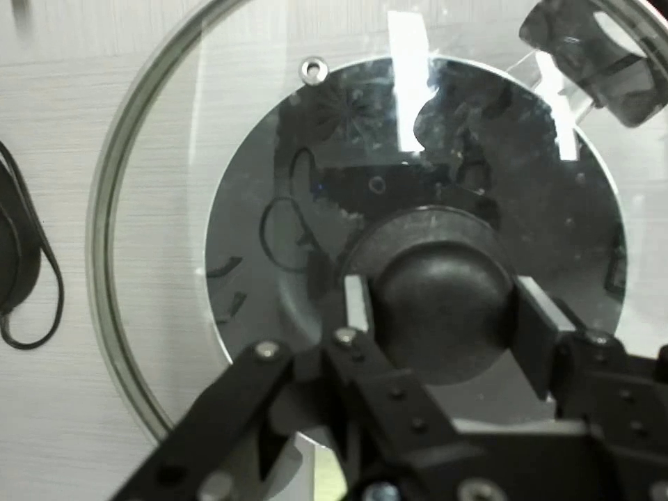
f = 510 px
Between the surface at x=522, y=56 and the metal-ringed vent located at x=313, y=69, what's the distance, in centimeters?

About 8.5 centimeters

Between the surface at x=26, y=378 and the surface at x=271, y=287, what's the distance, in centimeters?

About 43.1 centimeters

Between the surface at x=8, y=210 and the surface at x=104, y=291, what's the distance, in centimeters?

About 32.2 centimeters

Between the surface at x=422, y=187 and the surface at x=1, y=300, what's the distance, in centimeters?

About 43.3 centimeters

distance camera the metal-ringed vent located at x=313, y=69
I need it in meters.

About 0.213 meters

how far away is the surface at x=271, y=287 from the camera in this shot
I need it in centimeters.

About 22.9 centimeters

